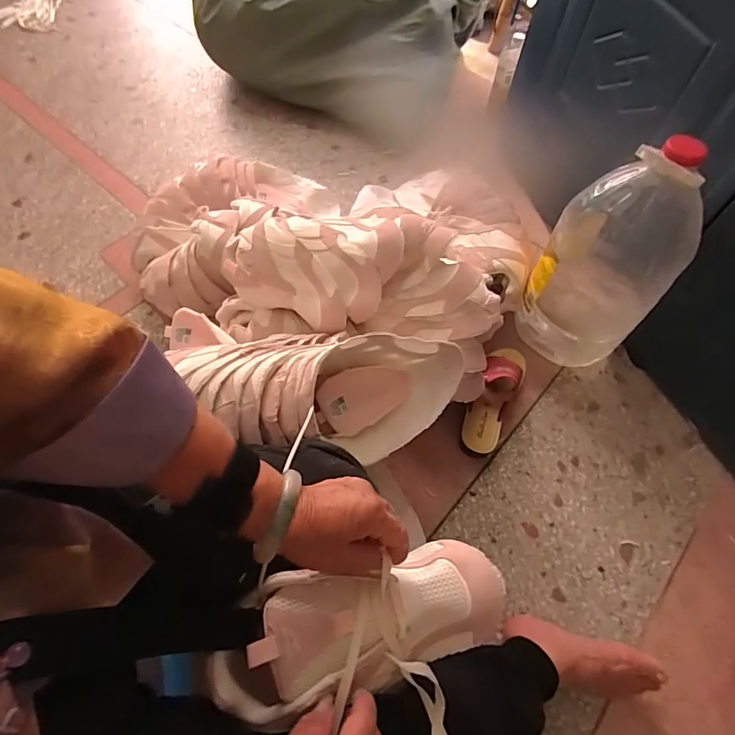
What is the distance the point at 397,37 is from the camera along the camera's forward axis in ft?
3.672

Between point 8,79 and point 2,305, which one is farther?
point 8,79

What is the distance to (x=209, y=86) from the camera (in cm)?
130.5

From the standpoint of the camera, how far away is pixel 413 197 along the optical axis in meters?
1.082

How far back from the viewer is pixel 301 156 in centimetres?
117.8

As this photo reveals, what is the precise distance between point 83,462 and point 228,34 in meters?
1.234

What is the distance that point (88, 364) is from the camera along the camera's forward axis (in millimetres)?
244

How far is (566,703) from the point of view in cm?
64.1

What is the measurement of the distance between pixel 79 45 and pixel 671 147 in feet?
5.510

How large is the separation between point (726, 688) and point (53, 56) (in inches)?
84.97

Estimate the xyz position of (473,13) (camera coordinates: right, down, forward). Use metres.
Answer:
(0.281, -0.937, 1.217)

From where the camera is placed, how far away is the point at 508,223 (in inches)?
36.36

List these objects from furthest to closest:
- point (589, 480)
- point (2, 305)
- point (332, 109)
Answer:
1. point (332, 109)
2. point (589, 480)
3. point (2, 305)

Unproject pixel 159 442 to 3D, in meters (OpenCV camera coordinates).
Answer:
(-0.123, 0.044, 0.271)

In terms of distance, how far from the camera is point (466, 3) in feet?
3.861

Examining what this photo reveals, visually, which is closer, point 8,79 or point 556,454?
point 556,454

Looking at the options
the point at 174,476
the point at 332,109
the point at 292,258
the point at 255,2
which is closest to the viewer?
the point at 174,476

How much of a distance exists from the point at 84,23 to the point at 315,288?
142.2cm

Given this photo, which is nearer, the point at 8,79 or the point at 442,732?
the point at 442,732

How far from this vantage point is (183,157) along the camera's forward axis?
1.155 metres

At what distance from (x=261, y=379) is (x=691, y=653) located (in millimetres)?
733

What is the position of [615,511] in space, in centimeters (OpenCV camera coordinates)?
(41.9, 24.4, 77.6)

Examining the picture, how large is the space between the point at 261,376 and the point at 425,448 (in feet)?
1.181
